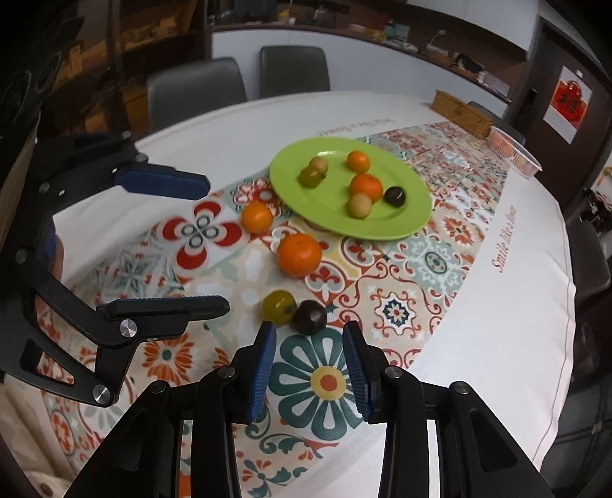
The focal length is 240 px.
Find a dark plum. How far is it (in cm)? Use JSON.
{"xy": [310, 315], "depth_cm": 17.8}
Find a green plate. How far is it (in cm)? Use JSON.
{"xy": [401, 226], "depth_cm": 25.0}
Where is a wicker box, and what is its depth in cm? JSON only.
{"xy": [461, 113], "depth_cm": 63.6}
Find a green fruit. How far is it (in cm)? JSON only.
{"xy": [279, 308], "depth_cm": 17.7}
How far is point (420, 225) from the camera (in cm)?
25.1
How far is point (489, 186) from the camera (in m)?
0.404
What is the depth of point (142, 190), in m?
0.106
